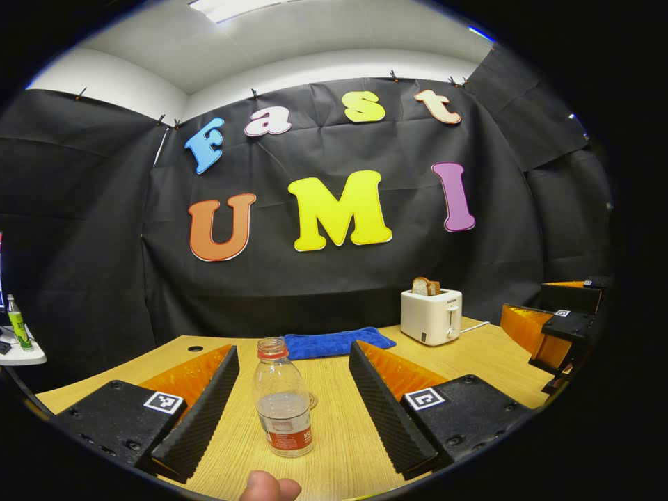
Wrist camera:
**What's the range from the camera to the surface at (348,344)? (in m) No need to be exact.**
About 0.55 meters

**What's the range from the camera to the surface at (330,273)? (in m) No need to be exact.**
About 0.69 meters

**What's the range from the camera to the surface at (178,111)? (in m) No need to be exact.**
About 0.87 meters

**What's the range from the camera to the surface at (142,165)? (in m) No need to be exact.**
About 0.67 meters

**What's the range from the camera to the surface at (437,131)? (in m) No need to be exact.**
About 0.77 meters

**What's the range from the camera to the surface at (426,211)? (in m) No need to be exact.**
About 0.73 meters

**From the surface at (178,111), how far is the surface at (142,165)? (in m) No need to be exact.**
About 0.60 meters

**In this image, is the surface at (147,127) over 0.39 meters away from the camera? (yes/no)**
Yes

